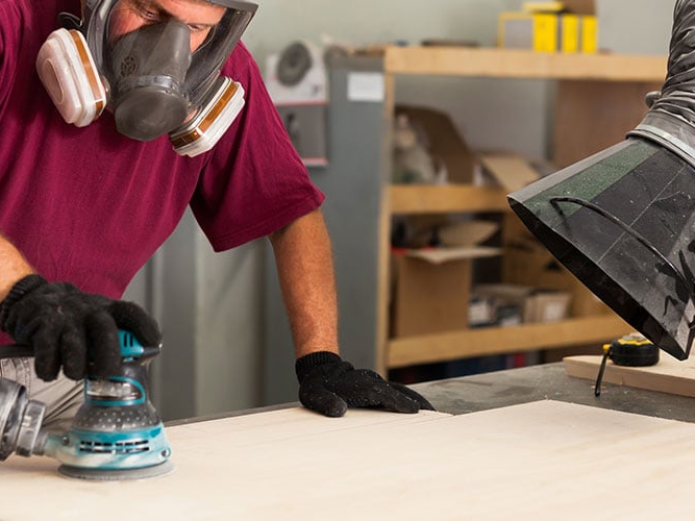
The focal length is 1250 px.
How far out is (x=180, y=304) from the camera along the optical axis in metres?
4.37

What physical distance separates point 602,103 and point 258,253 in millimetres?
1605

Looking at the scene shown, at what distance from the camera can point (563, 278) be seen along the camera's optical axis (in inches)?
193

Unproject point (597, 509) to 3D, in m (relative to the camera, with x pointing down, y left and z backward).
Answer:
(0.25, -0.25, -1.24)

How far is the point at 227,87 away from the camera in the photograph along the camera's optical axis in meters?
1.82

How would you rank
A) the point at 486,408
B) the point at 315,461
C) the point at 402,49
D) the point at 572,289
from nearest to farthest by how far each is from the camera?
the point at 315,461, the point at 486,408, the point at 402,49, the point at 572,289

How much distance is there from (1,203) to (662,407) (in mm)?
1045

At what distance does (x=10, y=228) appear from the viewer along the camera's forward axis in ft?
5.76

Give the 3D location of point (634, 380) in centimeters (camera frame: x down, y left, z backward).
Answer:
(20, -48, -212)

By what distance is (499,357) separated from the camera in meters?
4.80

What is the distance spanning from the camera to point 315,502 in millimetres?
1230

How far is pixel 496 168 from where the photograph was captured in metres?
4.54

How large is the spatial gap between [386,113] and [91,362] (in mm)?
2832

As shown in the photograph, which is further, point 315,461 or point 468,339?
point 468,339

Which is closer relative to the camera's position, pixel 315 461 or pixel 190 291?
pixel 315 461

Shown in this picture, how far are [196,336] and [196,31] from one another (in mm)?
2844

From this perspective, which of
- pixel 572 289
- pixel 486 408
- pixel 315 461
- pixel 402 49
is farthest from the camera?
pixel 572 289

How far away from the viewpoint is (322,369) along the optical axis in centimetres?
183

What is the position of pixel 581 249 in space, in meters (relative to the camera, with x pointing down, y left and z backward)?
(-0.01, -0.28, -1.48)

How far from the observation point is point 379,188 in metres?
4.05

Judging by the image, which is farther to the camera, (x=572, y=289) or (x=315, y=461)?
(x=572, y=289)

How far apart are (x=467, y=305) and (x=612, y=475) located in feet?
10.2

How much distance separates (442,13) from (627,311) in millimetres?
3629
